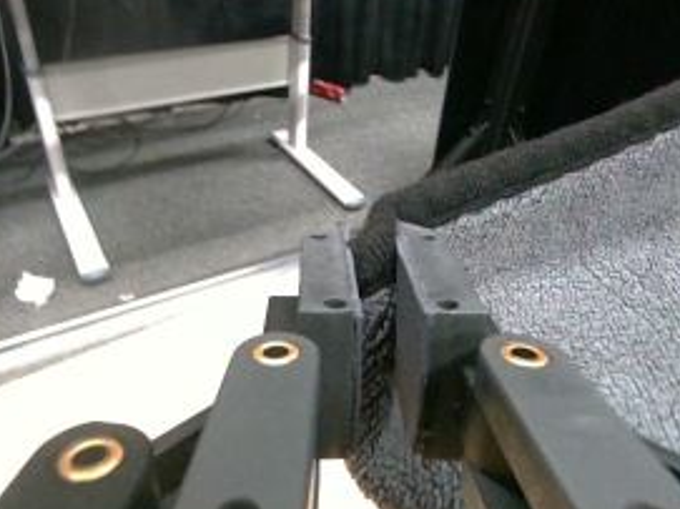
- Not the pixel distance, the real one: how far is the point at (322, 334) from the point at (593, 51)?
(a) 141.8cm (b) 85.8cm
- a
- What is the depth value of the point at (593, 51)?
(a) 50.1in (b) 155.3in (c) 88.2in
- a
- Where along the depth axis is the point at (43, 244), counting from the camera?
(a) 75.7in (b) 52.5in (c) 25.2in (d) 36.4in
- b
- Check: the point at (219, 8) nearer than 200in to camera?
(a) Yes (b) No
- a
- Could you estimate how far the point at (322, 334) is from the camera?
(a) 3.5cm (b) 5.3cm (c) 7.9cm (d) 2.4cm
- c
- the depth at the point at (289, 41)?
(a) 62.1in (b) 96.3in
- a
